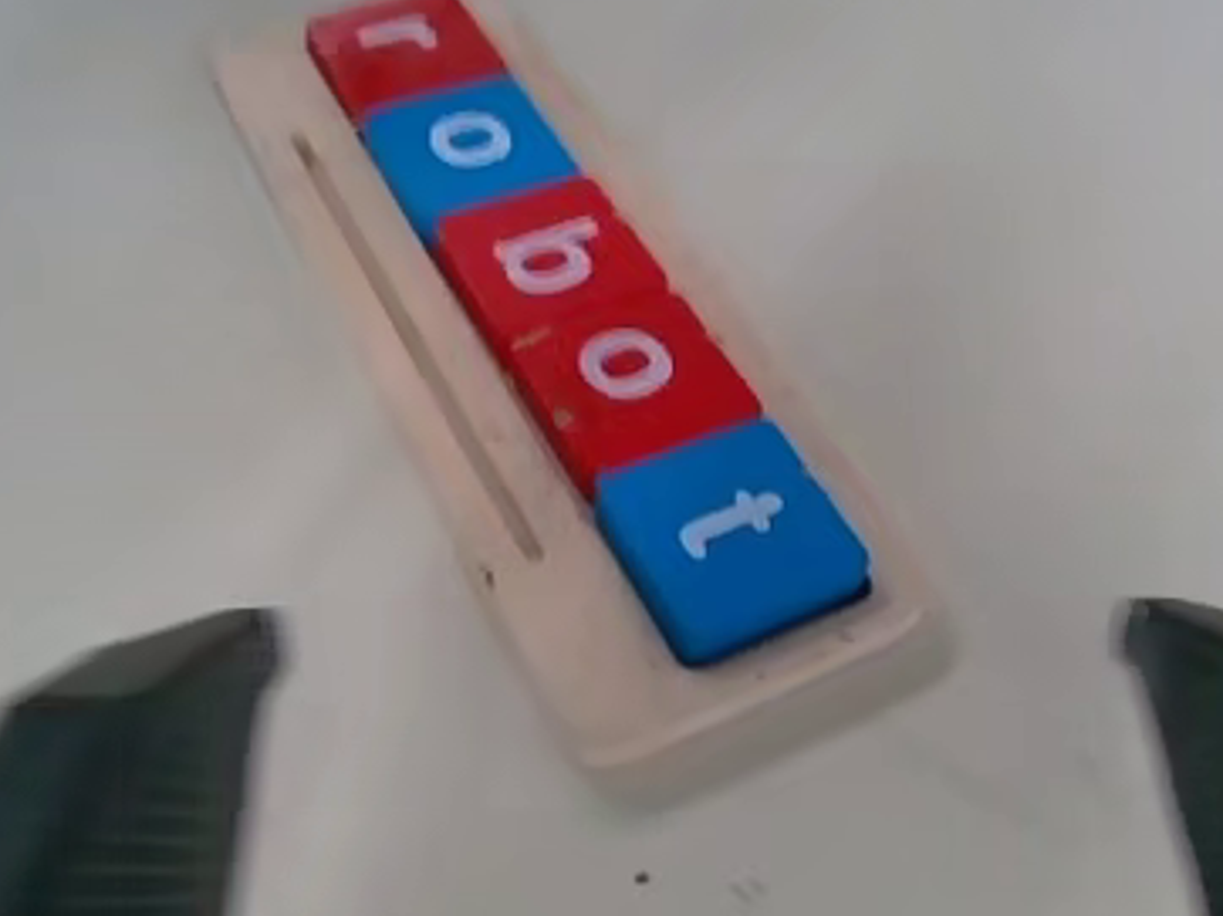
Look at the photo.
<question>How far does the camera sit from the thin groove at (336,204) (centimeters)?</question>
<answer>approx. 23.8 centimeters</answer>
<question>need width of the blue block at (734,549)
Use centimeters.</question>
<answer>approx. 3.1 centimeters</answer>
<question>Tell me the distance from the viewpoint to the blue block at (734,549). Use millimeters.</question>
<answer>approx. 191 millimeters</answer>
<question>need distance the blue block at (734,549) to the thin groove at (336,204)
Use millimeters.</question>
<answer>approx. 103 millimeters</answer>
